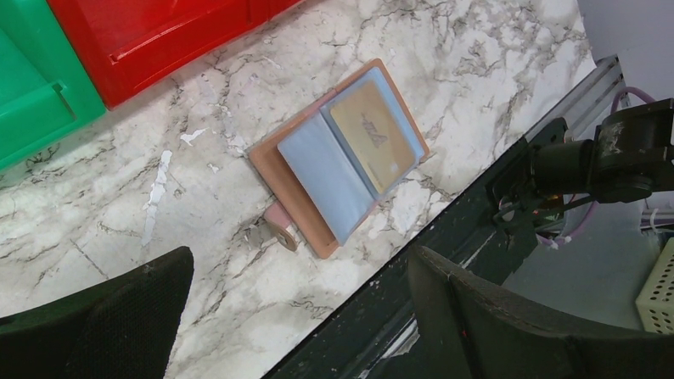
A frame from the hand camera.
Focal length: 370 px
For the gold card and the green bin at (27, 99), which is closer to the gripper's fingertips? green bin
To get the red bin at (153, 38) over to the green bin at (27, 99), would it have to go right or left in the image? left
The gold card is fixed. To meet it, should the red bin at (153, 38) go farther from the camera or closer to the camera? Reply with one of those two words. farther
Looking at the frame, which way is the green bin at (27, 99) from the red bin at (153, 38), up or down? down
